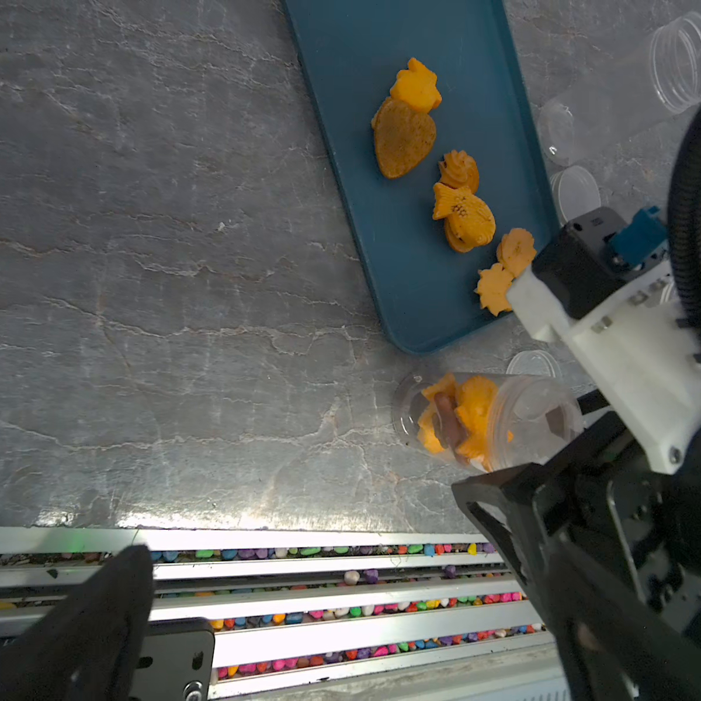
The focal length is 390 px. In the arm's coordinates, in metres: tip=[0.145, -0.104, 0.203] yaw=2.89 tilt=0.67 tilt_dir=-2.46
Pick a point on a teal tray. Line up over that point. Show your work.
Teal tray: at (350, 61)
Where the gripper would land: (219, 439)
Gap right in the picture ≈ 0.093 m
Gap up in the picture ≈ 0.269 m
Picture right, in the arm's axes = (cos(yaw), sin(yaw)) = (cos(2.89), sin(2.89)) = (-0.969, 0.249)
Picture up, in the arm's axes = (-sin(yaw), cos(yaw)) = (-0.249, -0.969)
Move = gap right × picture right + gap up × picture up = 0.093 × (-0.969, 0.249) + 0.269 × (-0.249, -0.969) = (-0.157, -0.238) m
Target = tip + move = (0.145, -0.104) + (-0.157, -0.238) = (-0.012, -0.342) m
Length of the move = √((-0.157)² + (-0.238)²) = 0.285 m
Lined up already (within 0.02 m)? 0.285 ≥ 0.02, so no
